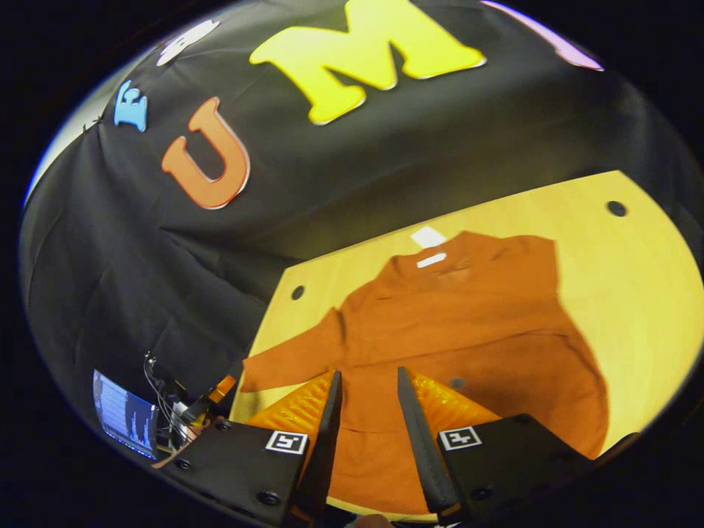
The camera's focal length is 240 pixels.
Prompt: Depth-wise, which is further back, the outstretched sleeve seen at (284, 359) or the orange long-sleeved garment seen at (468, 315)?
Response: My answer is the outstretched sleeve.

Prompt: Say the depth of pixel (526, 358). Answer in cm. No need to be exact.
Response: Somewhere near 24 cm.

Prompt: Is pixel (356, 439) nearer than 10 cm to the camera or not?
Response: No.

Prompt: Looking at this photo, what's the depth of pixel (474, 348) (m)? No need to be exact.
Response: Close to 0.30 m.

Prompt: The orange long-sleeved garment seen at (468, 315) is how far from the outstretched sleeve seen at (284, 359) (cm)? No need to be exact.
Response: I'd say 44 cm.

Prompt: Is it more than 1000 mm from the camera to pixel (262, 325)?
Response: No.

